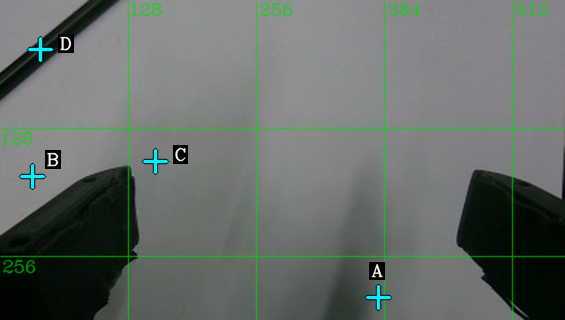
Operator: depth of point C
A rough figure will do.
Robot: 15 cm
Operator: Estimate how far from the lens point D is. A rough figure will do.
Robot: 16 cm
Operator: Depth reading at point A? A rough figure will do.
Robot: 13 cm
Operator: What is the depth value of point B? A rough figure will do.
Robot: 14 cm
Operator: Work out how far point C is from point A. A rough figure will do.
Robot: 11 cm
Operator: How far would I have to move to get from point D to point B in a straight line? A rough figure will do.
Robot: 6 cm
